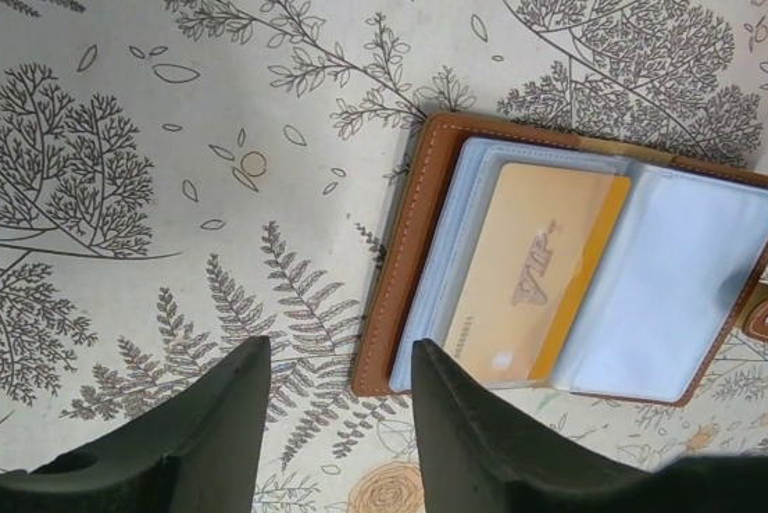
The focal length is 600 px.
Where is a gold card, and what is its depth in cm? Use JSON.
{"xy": [553, 210], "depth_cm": 19.7}
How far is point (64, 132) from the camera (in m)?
0.150
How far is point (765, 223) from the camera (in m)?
0.217
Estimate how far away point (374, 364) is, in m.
0.213
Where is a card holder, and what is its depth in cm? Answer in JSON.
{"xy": [765, 305], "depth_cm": 21.6}
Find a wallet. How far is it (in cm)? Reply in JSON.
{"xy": [565, 270], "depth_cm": 21.2}
